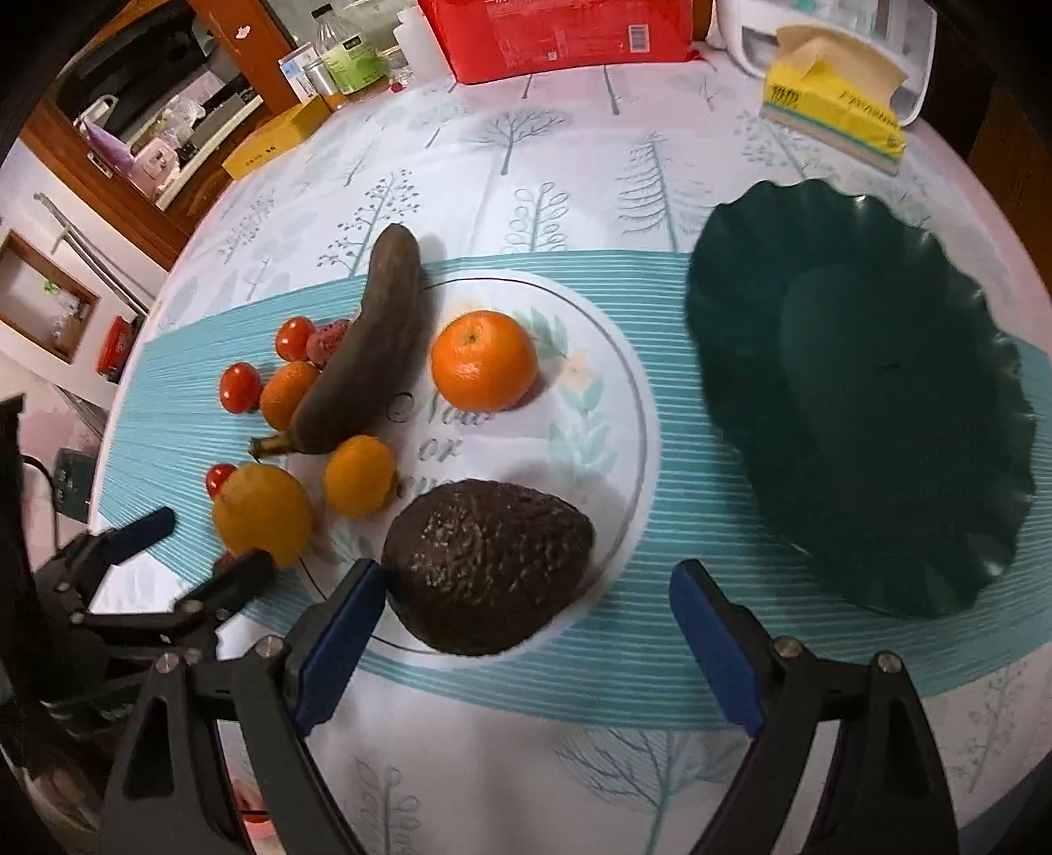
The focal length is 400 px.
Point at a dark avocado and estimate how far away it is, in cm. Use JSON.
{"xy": [484, 562], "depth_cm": 11.1}
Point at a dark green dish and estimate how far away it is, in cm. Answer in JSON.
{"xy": [860, 375], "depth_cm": 14.0}
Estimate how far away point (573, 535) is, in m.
0.123
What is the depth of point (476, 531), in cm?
11.5
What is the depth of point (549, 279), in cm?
19.7
